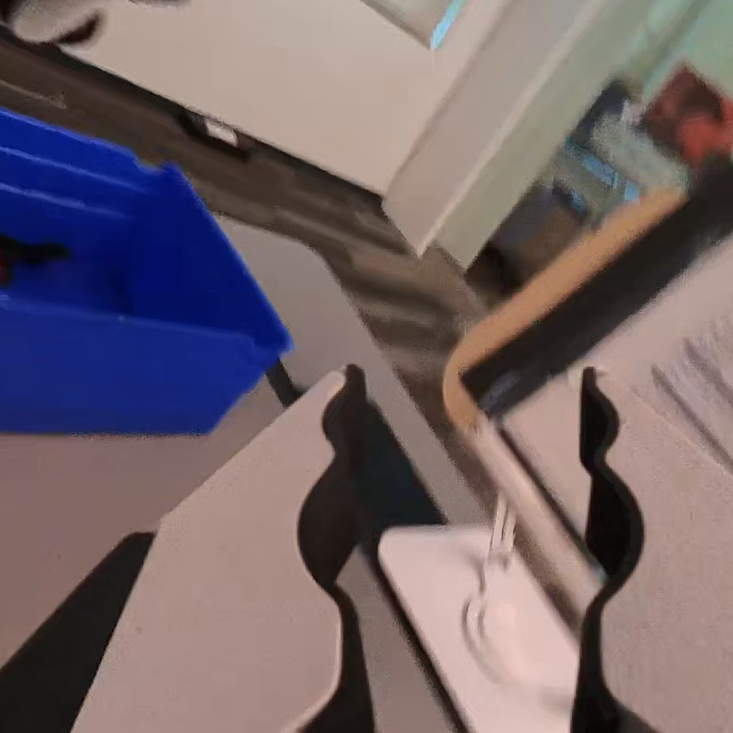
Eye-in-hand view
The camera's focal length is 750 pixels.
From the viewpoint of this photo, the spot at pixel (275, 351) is 53 cm away.
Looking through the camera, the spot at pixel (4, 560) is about 41 cm away.
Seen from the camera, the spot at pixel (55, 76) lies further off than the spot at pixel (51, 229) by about 221 cm.
